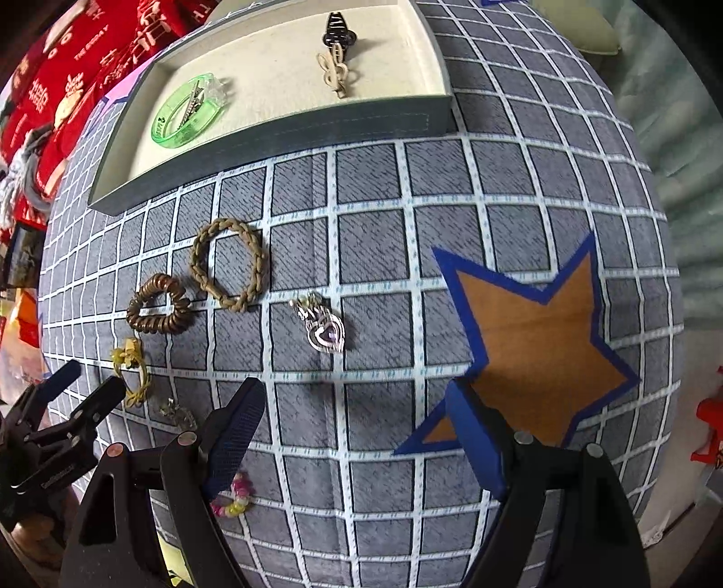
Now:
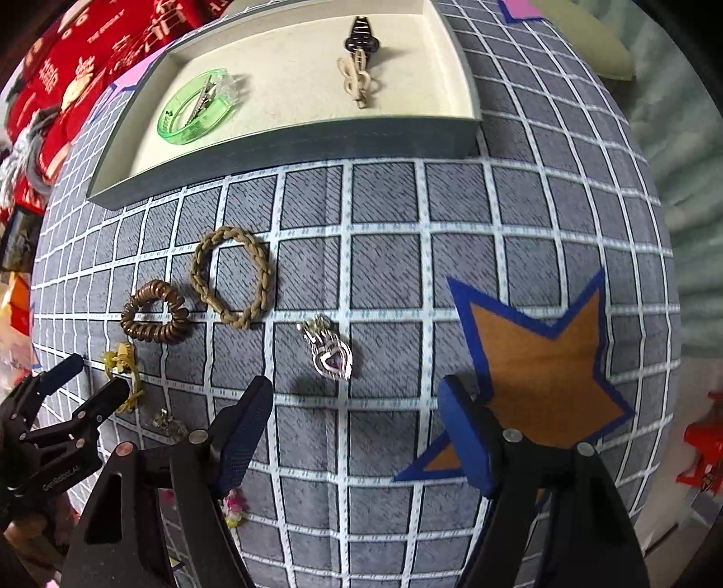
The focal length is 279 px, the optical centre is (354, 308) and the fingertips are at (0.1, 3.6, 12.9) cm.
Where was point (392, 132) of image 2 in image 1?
[370, 116]
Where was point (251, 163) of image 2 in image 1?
[241, 158]
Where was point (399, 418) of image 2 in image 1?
[394, 388]
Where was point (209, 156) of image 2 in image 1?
[202, 154]
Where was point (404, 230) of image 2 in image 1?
[388, 206]
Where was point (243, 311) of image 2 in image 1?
[240, 295]
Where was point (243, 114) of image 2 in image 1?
[231, 114]
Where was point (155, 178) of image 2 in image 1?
[152, 180]
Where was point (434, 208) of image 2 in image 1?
[415, 183]
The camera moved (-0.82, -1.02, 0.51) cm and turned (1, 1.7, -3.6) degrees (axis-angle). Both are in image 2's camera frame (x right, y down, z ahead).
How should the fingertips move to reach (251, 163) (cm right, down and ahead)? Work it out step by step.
Same point in image 1: (241, 158)
Lens distortion: too large to triangulate
Depth by eye ~ 13.8 cm
Right of the camera ~ -6.0 cm
Down from the camera ~ -8.4 cm
From the fingertips = (right, down, depth) - fingertips = (-6.0, -8.4, 13.8) - (0.1, 3.6, 12.9) = (-6.1, -12.0, 0.9) cm
If I closed now, would that point be between the fingertips? no
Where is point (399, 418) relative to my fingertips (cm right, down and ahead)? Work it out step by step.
Same point in image 1: (394, 388)
Lens distortion: too large to triangulate
Depth by eye ~ 12.3 cm
Right of the camera ~ 2.1 cm
Down from the camera ~ 5.2 cm
From the fingertips = (right, down, depth) - fingertips = (2.1, 5.2, 12.3) - (0.1, 3.6, 12.9) = (2.0, 1.6, -0.6) cm
If I closed now, would that point be between the fingertips? maybe
